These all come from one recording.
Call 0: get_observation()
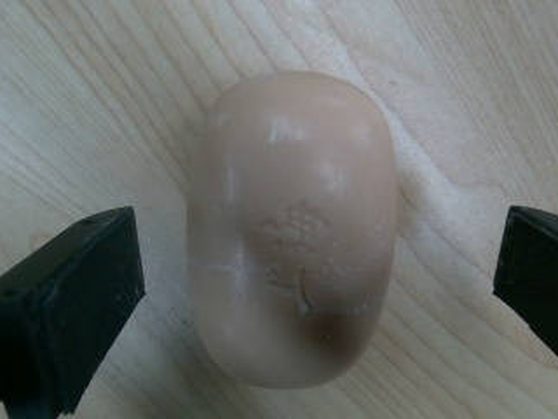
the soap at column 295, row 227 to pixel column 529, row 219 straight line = 5cm
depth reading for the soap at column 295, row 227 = 9cm
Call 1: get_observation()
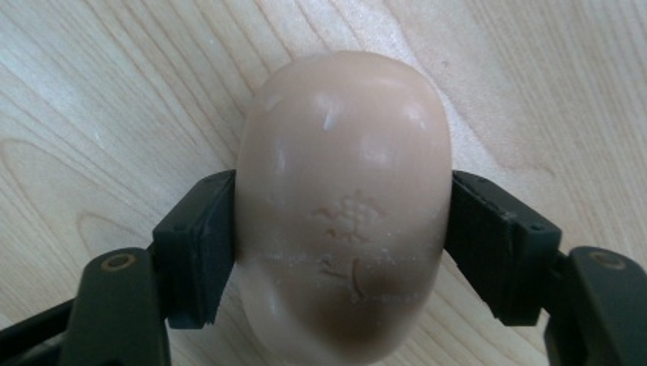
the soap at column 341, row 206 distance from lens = 7cm
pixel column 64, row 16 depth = 9cm
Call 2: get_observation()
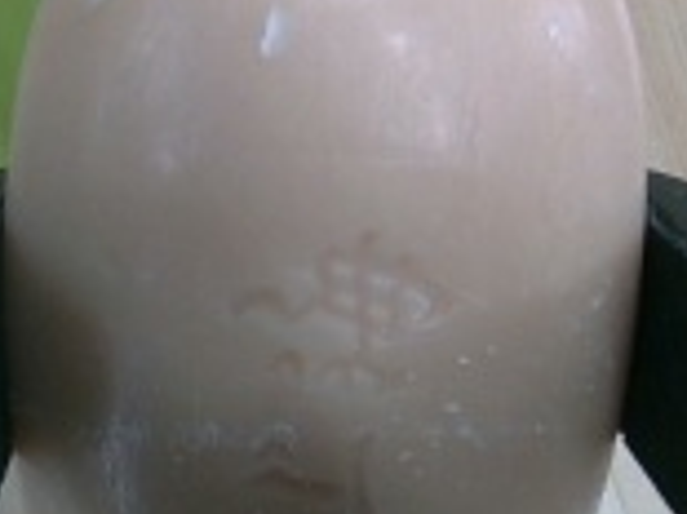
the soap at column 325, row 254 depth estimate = 8cm
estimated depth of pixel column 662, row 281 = 9cm
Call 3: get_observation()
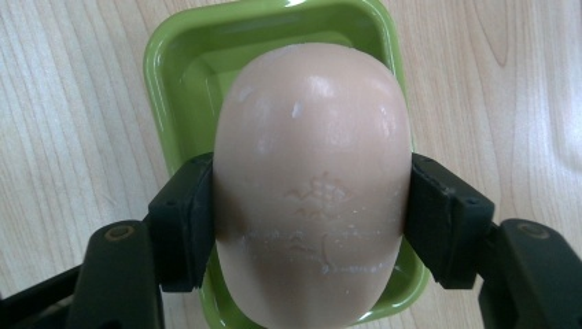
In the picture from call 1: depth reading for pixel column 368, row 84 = 7cm
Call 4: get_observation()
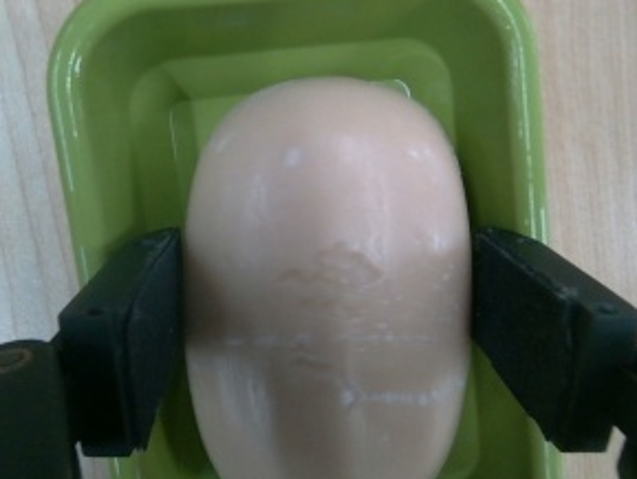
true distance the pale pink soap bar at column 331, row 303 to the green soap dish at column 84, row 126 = 5cm
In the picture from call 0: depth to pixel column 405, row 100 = 11cm
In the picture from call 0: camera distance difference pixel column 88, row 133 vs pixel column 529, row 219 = 4cm
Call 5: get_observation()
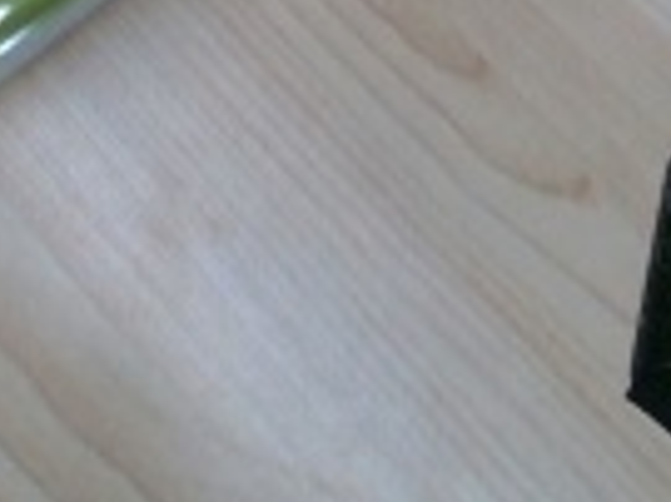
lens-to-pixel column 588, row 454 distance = 23cm
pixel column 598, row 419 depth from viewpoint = 23cm
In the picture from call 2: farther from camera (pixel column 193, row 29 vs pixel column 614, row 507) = Pixel column 614, row 507
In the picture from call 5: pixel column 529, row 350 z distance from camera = 23cm
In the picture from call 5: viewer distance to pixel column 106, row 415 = 20cm
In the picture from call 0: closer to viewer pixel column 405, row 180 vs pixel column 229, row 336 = Pixel column 229, row 336
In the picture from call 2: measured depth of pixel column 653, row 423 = 9cm
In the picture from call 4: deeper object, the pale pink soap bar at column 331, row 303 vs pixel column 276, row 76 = Pixel column 276, row 76
